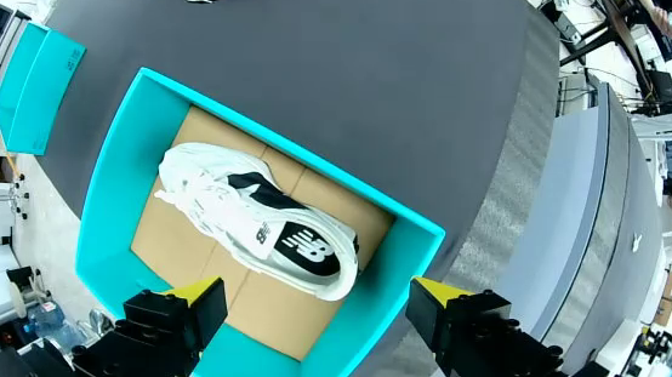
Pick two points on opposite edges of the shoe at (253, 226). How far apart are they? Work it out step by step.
Physical size ≈ 9.0 cm
Edges: (232, 255), (280, 191)
Size in the image = sqrt((280 - 232)^2 + (255 - 191)^2) = 80 px
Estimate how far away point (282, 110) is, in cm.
36.1
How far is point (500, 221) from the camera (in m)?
0.359
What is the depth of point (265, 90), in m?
0.361
